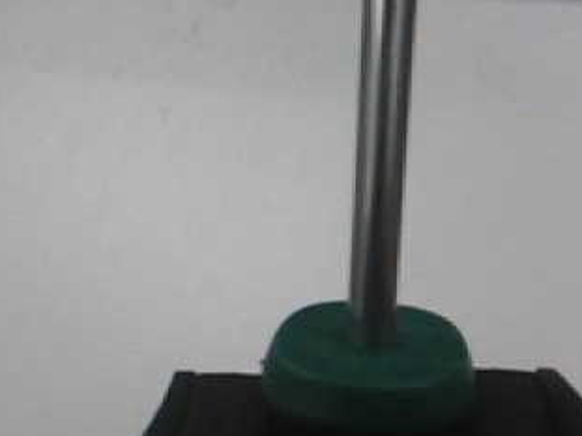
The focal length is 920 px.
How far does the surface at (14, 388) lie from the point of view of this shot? The depth is 505 millimeters.
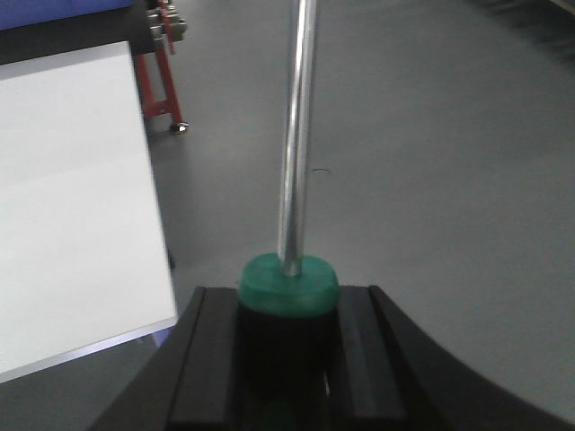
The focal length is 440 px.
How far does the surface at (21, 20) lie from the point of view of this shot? The depth is 941 millimeters.
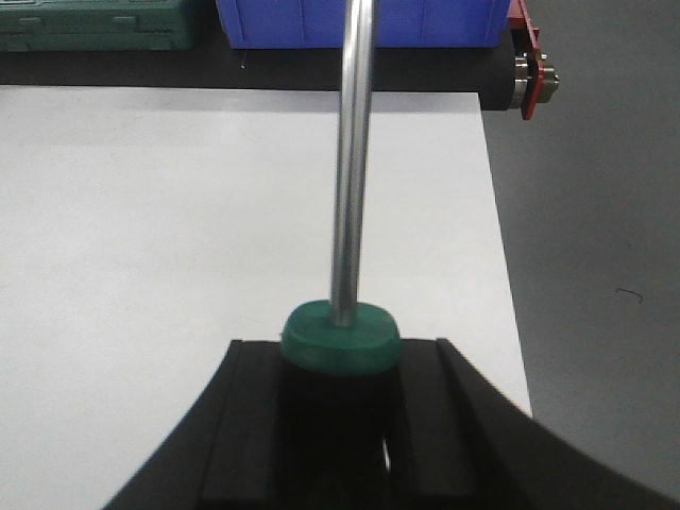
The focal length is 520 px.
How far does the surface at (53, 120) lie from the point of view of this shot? The depth is 861 millimeters.
